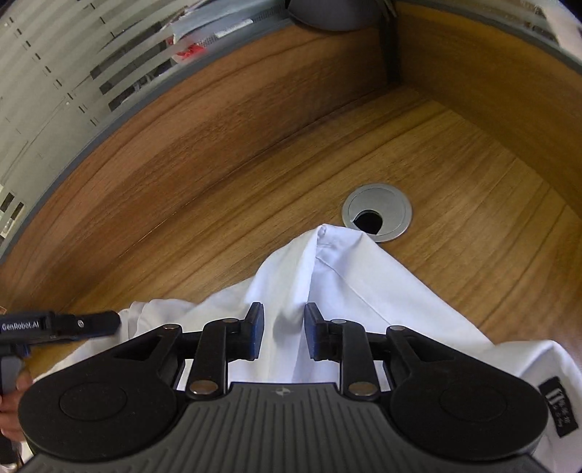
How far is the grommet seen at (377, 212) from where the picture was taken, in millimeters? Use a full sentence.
The z-distance from the camera to the grommet seen at (377, 212) is 227 mm.
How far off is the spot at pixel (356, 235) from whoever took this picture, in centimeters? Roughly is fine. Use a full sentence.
In camera coordinates, the spot at pixel (356, 235) has a depth of 20 cm.
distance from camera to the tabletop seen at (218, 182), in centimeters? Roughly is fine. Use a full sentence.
The tabletop seen at (218, 182) lies at roughly 32 cm from the camera.
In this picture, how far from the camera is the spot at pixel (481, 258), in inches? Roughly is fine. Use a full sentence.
In this image, the depth of the spot at pixel (481, 258) is roughly 7 in.
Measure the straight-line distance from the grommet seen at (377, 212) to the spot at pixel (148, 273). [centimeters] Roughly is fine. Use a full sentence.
The distance separating the grommet seen at (377, 212) and the spot at pixel (148, 273) is roughly 25 cm.
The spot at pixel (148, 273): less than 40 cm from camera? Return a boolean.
true
